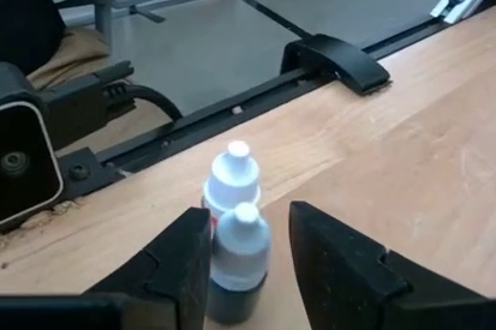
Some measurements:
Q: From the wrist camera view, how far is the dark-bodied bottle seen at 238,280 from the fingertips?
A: 1.8 centimeters
